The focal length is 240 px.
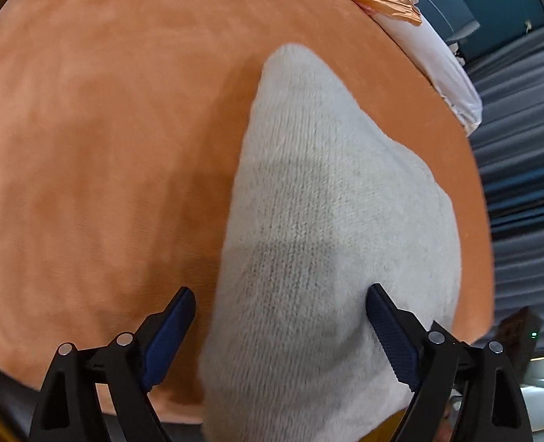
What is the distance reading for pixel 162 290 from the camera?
0.385ft

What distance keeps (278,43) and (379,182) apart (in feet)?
0.67

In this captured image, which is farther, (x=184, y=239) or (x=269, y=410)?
(x=184, y=239)

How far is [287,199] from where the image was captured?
0.11 meters

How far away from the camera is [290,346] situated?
3.47 inches

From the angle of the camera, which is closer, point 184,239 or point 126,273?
point 126,273

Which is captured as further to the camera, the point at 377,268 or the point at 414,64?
the point at 414,64

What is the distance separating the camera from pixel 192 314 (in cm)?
10.8

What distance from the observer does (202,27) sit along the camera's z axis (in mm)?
169

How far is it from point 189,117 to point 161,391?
0.577ft

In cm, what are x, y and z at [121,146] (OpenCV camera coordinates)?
(-9.3, -4.6, 11.9)

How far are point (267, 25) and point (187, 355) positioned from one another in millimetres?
335

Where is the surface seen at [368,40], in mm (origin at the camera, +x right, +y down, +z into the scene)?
(220, -422, 396)

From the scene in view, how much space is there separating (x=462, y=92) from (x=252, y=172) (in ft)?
3.94

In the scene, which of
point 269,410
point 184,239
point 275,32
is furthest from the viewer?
point 275,32

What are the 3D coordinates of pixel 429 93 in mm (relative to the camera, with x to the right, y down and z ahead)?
(543, -447, 599)

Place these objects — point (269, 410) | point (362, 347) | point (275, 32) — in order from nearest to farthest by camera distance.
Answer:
point (269, 410)
point (362, 347)
point (275, 32)

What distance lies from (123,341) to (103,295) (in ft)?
0.17

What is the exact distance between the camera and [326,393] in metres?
0.09

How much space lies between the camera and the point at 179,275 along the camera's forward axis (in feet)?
0.41

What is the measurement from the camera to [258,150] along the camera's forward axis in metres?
0.12

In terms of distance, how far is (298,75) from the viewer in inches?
5.42

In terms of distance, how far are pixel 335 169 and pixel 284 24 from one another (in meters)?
0.26
